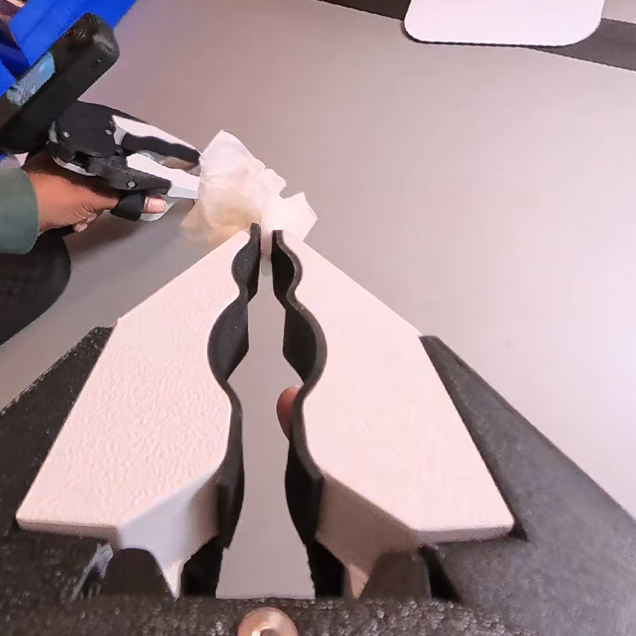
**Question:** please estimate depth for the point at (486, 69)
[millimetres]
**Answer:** approximately 466 mm

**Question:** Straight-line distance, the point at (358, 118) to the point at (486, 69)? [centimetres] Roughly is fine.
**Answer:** approximately 12 cm

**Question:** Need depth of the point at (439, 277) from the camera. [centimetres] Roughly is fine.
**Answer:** approximately 41 cm

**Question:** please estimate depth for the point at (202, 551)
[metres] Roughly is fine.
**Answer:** approximately 0.38 m

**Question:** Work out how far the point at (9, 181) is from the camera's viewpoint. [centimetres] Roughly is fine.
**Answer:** approximately 39 cm

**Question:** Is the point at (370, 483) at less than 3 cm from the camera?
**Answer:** no

